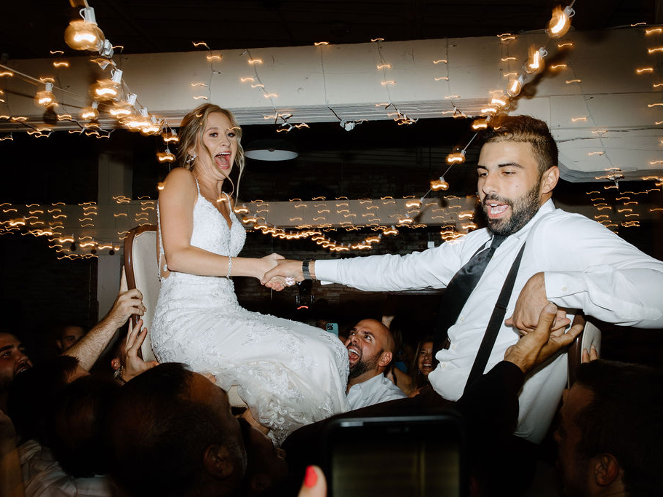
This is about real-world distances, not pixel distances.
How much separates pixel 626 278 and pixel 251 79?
2.85m

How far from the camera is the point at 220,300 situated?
6.57ft

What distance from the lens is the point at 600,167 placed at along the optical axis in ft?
10.5

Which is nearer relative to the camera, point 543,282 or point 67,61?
point 543,282

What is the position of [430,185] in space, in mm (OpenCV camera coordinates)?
(1992, -1262, 9036)

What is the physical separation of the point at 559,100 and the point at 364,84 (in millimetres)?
1372

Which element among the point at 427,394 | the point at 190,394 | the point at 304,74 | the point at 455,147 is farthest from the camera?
the point at 455,147

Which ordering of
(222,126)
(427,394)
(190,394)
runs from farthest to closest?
(222,126)
(427,394)
(190,394)

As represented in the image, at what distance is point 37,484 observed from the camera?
4.91 ft

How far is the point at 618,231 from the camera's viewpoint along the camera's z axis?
8.94 meters

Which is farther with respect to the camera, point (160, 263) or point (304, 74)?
point (304, 74)

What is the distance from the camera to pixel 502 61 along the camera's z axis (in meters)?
3.16

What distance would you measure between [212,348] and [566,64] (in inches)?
120

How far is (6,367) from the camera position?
236 centimetres

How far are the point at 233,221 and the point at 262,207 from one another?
5.41m

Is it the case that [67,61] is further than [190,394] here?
Yes

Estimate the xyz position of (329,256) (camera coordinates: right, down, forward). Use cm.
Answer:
(-5, 17, 938)

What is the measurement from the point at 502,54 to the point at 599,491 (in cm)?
294

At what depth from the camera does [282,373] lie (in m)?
1.77

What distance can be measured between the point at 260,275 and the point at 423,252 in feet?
2.46

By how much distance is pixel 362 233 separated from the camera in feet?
30.4

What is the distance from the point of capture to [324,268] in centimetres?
207

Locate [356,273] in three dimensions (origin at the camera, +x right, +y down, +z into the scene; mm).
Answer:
(111, 115, 2016)
